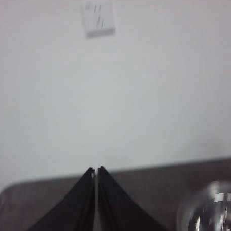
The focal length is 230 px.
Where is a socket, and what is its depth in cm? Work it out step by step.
Location: (98, 17)
Edge pixels: (81, 19), (114, 15)
Apparent size = √((114 − 81)² + (19 − 15)²) = 33 px
Physical size ≈ 10.1 cm
Distance from the camera = focal length × physical size / apparent size = 230 × 10.1 / 33 = 70.4 cm
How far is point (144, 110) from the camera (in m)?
0.768
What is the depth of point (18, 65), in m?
0.735
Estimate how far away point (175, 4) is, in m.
0.713
